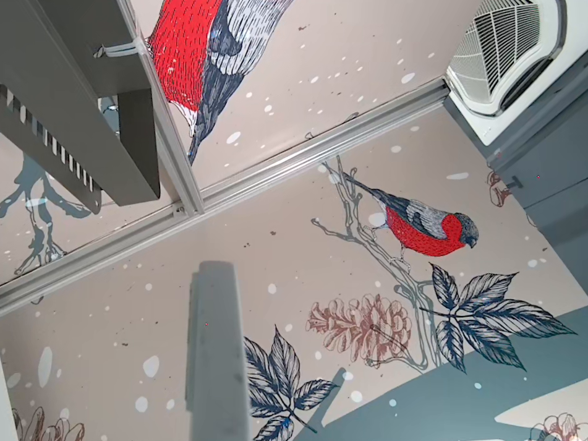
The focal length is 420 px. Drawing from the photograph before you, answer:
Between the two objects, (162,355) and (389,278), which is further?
(389,278)

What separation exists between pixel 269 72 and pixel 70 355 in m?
0.58

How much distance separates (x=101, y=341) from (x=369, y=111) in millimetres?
651

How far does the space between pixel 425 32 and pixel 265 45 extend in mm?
305

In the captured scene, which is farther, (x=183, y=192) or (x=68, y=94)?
(x=183, y=192)

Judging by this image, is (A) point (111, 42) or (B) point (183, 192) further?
(B) point (183, 192)

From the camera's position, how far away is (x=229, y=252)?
77.7cm

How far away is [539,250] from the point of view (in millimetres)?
795

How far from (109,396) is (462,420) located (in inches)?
22.84

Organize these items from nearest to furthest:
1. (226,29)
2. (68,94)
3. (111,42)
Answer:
(68,94) < (111,42) < (226,29)

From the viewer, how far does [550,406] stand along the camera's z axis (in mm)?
723

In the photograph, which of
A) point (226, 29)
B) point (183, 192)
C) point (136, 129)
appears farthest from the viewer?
point (183, 192)

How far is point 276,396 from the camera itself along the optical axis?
0.70 m

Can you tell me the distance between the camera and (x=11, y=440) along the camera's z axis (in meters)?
0.58

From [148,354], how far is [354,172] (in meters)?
0.50

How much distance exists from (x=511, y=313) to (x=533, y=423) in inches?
6.06

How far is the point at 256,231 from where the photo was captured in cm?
79.3

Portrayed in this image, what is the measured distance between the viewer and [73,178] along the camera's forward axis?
0.29m

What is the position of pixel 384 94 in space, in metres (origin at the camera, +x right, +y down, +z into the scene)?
(0.157, -0.219, 0.832)

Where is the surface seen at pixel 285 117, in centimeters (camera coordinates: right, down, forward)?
(-2.1, -16.2, 71.9)

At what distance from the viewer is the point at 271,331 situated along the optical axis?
0.73 metres

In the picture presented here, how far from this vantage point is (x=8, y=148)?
444 mm

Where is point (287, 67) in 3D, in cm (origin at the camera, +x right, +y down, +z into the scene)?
(-1.5, -20.2, 60.2)
